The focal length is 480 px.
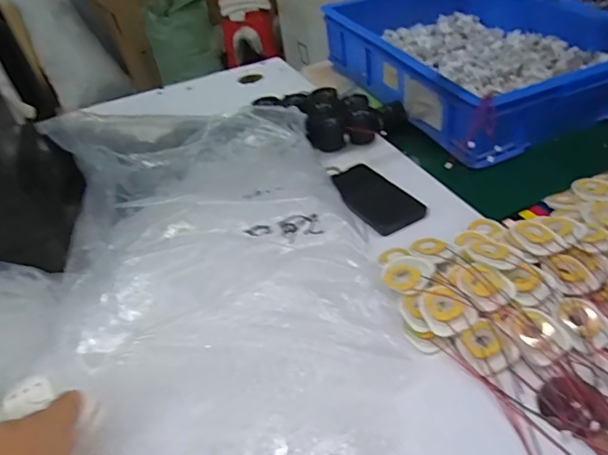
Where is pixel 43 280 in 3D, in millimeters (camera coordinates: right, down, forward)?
(-294, 63, 563)

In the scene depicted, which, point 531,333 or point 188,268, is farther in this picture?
point 188,268

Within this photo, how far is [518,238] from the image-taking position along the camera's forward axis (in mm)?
530

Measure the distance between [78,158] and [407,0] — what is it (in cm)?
97.4

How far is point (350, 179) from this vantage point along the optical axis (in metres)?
0.735

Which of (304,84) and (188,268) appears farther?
(304,84)

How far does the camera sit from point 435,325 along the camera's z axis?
0.466 metres

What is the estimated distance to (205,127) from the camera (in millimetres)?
800

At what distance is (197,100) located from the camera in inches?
44.88

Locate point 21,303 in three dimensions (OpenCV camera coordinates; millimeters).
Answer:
(-299, 83, 526)

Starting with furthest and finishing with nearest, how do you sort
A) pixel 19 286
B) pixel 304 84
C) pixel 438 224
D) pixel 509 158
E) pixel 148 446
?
pixel 304 84 → pixel 509 158 → pixel 438 224 → pixel 19 286 → pixel 148 446

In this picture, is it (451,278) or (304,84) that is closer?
(451,278)

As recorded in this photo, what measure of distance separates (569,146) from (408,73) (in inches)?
12.02

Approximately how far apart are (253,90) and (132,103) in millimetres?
281

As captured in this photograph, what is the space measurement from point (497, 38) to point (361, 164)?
608 mm

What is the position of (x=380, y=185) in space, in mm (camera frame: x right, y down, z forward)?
(113, -59, 703)

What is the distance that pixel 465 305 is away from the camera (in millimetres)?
472

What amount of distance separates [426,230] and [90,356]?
41.3cm

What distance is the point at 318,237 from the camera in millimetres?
558

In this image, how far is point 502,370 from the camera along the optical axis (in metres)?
0.425

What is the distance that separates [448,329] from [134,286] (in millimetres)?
320

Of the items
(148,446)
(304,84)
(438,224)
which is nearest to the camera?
(148,446)

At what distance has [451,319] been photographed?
1.533ft
